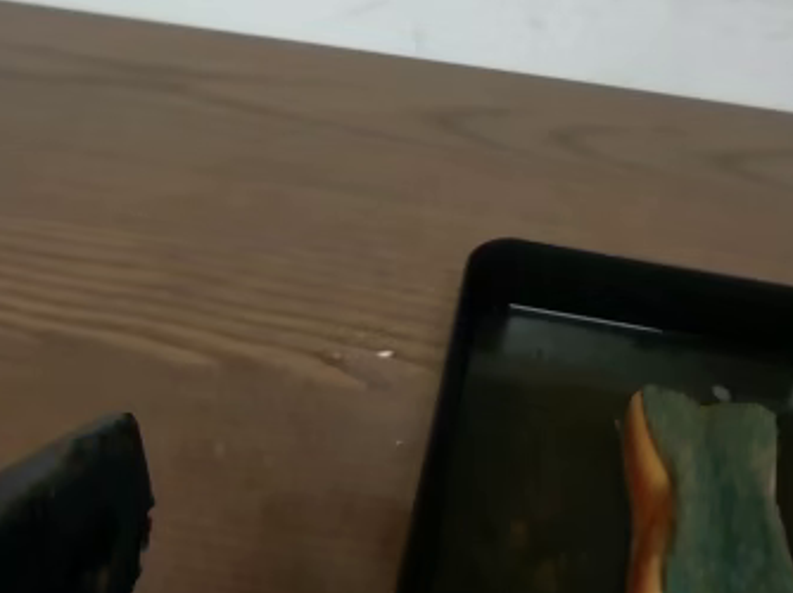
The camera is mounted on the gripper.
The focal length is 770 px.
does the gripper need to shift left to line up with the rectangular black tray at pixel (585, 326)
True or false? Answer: false
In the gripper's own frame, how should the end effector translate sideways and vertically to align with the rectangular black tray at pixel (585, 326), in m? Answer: right 0.049, down 0.146
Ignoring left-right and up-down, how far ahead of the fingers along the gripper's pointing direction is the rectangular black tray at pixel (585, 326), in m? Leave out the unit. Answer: 0.224
